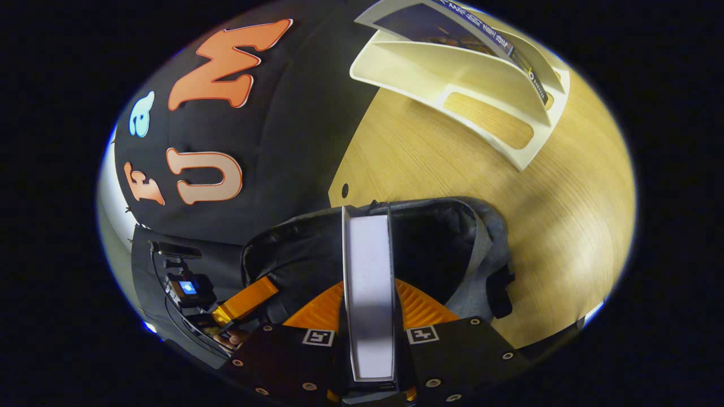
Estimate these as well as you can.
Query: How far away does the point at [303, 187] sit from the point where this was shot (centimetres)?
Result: Approximately 71.9 cm.
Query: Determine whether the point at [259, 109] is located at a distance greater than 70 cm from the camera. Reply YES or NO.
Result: NO.
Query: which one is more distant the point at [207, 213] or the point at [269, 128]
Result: The point at [207, 213].
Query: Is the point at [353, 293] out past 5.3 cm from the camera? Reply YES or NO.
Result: YES.
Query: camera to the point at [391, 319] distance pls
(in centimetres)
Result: Approximately 10.3 cm.
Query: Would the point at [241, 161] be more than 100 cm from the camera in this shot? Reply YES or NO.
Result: NO.
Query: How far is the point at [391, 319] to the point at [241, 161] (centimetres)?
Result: Approximately 63.4 cm.
